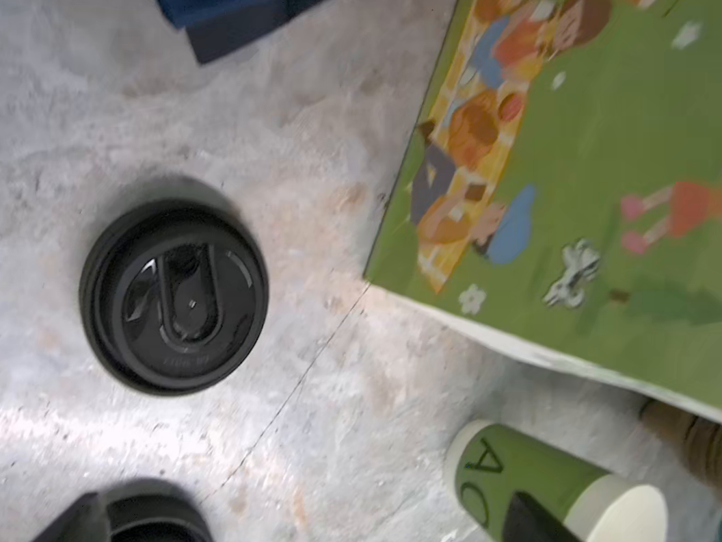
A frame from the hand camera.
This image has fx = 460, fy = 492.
1. Would shoving the black round plastic sip lid at column 175, row 282 leftward bring it closer to the middle of the picture?
A: yes B: no
B
2. Moving straight at a fixed speed, which of the black round plastic sip lid at column 175, row 282 or the olive-green cup at column 499, row 462 would take the camera more seconds to touch?
A: the olive-green cup B: the black round plastic sip lid
A
3. Of the gripper's left or right sides in the wrist camera view, which one lacks the black round plastic sip lid at column 175, row 282?
A: right B: left
A
4. For the olive-green cup at column 499, row 462 to come early in a sideways sweep across the picture, which side should the sweep start on, right or left?
A: right B: left
A
5. If a depth map placed the olive-green cup at column 499, row 462 at the distance where the black round plastic sip lid at column 175, row 282 really is, would the mapped distance for the olive-green cup at column 499, row 462 be too low or too high?
A: too low B: too high
A
